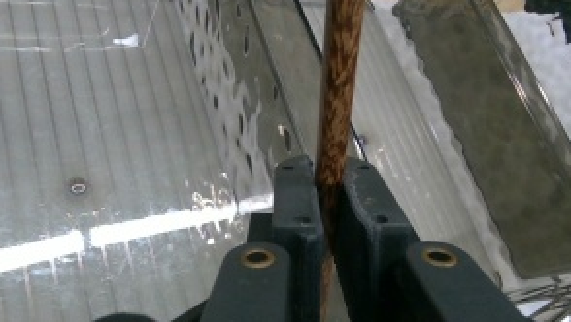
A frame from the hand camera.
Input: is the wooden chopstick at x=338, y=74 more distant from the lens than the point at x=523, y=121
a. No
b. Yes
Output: a. No
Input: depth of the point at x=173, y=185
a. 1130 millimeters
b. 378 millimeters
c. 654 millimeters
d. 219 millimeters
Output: d. 219 millimeters
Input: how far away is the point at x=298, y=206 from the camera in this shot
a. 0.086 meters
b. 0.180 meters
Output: a. 0.086 meters
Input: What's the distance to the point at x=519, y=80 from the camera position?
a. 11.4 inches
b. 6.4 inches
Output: a. 11.4 inches
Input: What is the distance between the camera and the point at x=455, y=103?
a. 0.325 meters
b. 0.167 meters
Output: a. 0.325 meters
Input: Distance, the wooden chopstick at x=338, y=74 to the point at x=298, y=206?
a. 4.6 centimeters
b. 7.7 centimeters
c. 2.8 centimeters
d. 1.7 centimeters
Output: c. 2.8 centimeters
